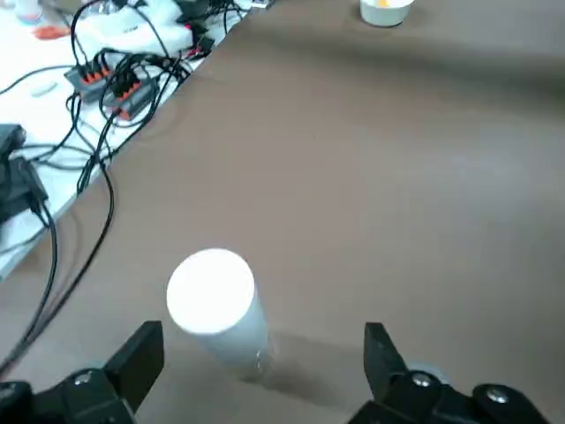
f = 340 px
<question>What's the approach-axis offset to the white cap at (210, 291) from the fingertips? Round it.</question>
<answer>Approximately 0.07 m</answer>
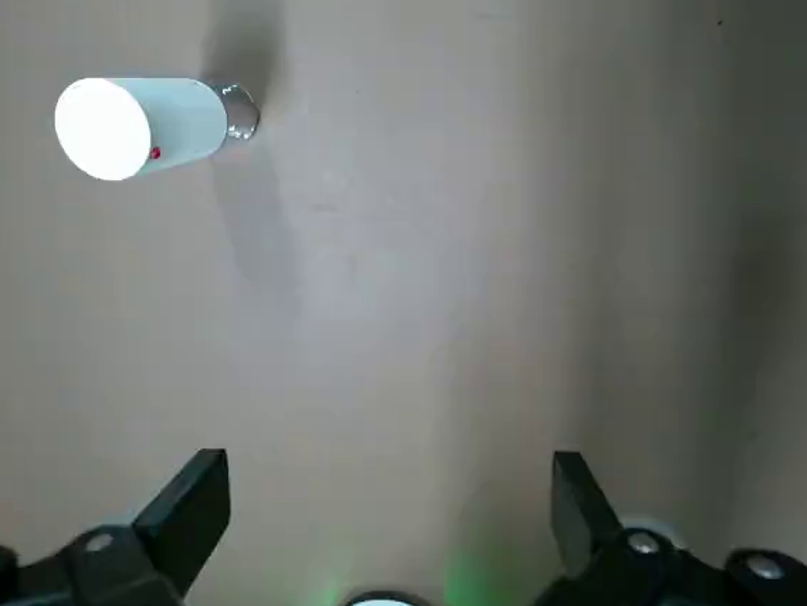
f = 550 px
<question>What's the approach-axis offset to the white cap at (101, 122) from the fingertips? Round it.</question>
<answer>Approximately 0.18 m</answer>
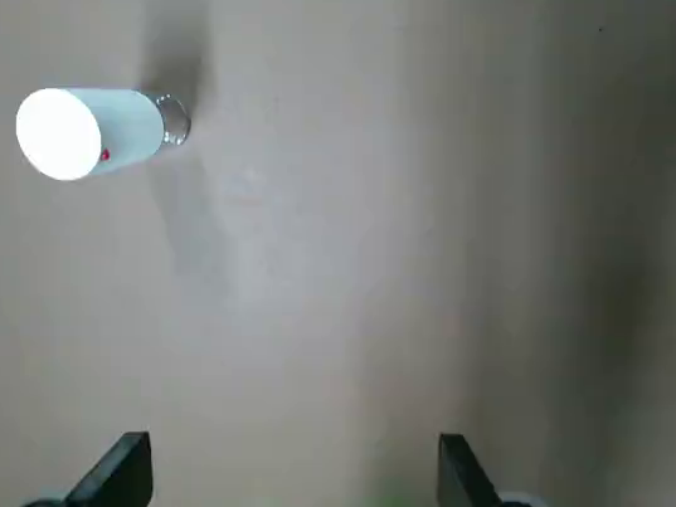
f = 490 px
<question>What's the approach-axis offset to the white cap at (58, 127) from the fingertips? Round it.</question>
<answer>Approximately 0.18 m</answer>
